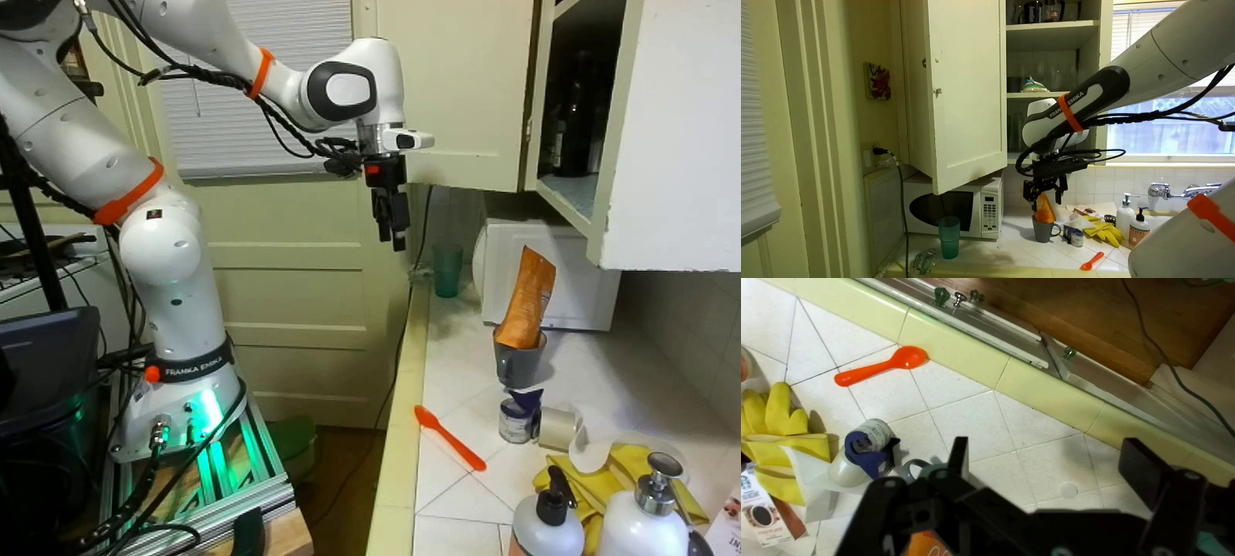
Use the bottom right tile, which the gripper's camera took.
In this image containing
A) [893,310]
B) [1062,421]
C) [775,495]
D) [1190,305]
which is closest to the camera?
[893,310]

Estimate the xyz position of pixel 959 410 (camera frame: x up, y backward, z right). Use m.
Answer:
(0.012, -0.439, -0.046)

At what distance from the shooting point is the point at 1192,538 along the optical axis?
7.5 cm

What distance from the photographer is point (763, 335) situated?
42.4 centimetres

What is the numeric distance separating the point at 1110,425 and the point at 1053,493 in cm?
16.2

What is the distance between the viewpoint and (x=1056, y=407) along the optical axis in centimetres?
39.1

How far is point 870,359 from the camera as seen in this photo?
422 mm

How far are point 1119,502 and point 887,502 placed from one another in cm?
46.6

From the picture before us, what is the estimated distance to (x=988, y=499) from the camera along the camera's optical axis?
0.093 metres

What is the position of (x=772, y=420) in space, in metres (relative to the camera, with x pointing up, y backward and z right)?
(-0.004, -0.446, -0.341)

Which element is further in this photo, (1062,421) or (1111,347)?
(1111,347)

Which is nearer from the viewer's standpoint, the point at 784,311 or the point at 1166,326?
the point at 784,311

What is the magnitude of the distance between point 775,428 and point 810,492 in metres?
0.116

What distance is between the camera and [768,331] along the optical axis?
0.420m

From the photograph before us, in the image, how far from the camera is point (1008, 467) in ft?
1.547

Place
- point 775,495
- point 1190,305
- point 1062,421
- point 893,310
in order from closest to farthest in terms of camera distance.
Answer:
1. point 893,310
2. point 1062,421
3. point 775,495
4. point 1190,305

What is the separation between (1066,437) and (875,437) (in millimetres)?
291

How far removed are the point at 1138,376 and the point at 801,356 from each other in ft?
4.040

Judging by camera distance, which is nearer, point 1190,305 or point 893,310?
point 893,310

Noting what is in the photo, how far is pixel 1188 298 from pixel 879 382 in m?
1.206

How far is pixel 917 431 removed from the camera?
1.519 feet

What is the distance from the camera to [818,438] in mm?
462

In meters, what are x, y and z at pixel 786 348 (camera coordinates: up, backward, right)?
(0.105, -0.429, -0.308)
